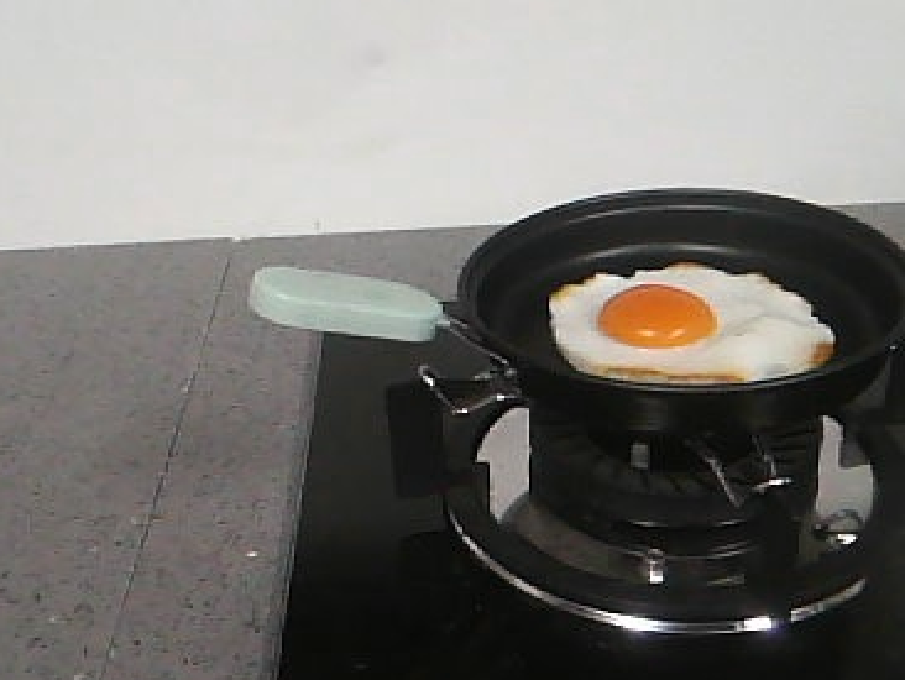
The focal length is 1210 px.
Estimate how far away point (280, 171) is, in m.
0.69
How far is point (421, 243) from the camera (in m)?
0.70
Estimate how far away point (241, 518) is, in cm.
48.3
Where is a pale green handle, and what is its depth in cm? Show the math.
Location: (320, 300)
Edges: (250, 292), (441, 316)
Size in pixels = √((441 − 250)² + (316 − 292)²) = 193 px
True size ≈ 6.4 cm
Depth = focal length × true size ÷ size in pixels = 1210 × 6.4 ÷ 193 = 40.1 cm
